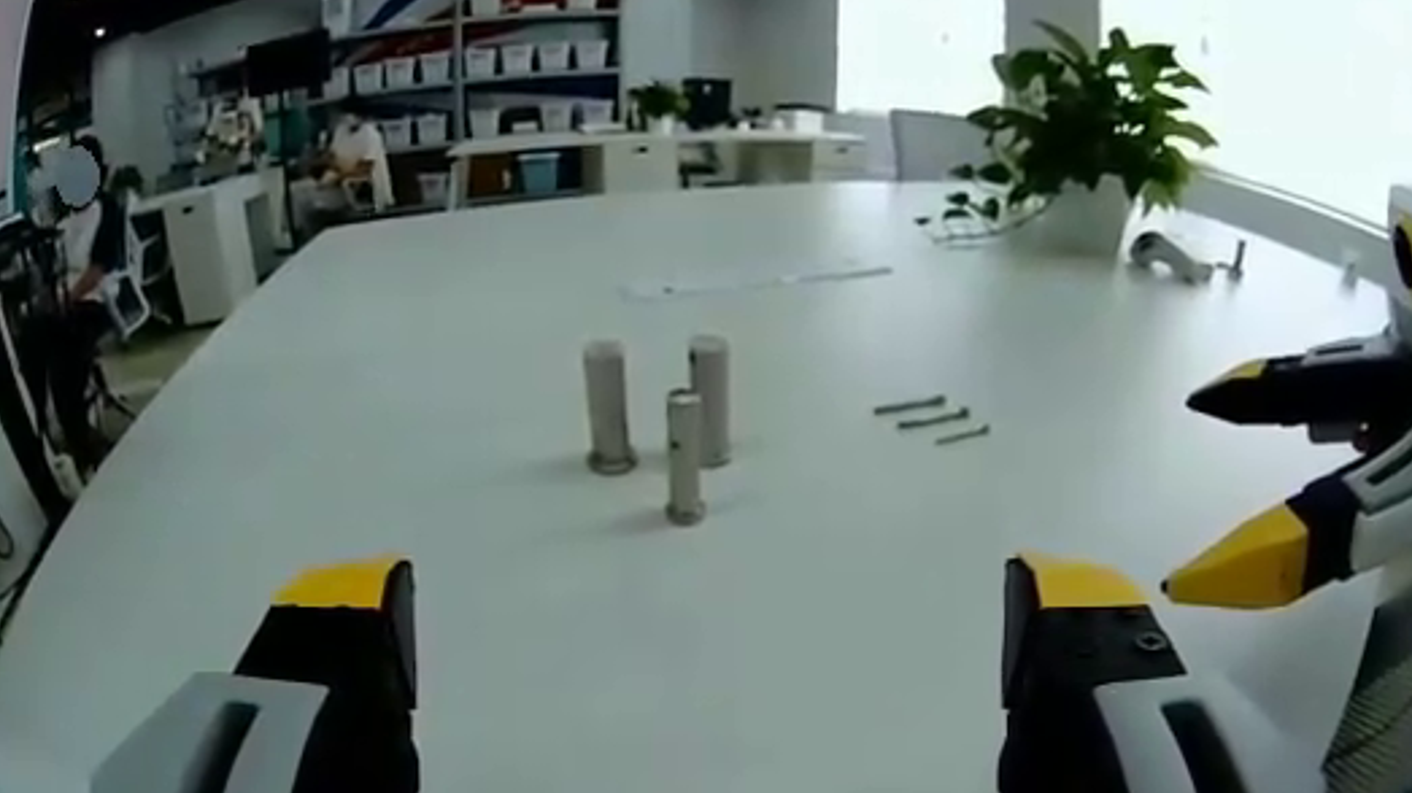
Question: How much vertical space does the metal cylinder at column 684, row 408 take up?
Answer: 0.059 m

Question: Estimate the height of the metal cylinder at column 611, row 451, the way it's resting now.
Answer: 0.063 m

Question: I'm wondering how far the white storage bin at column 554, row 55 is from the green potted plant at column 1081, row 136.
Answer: 4.990 m

